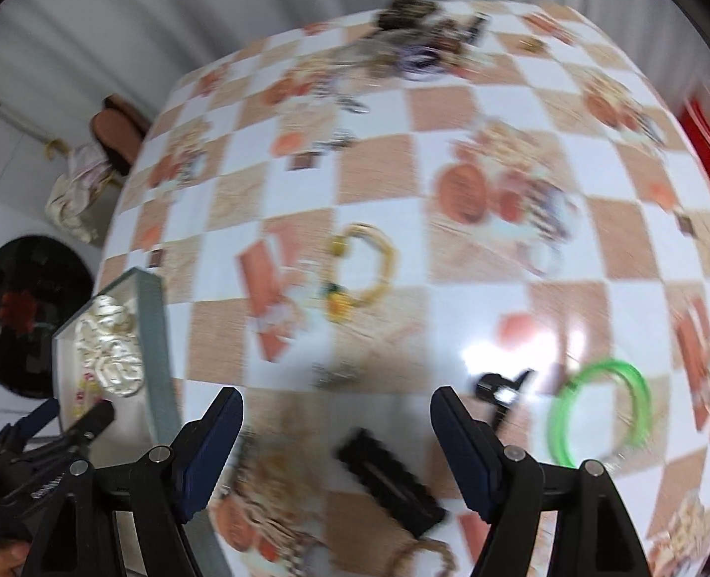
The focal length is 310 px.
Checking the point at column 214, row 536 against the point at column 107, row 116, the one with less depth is the point at column 214, row 536.
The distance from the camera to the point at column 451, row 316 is 181mm.
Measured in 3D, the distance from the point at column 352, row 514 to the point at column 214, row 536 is 125mm.
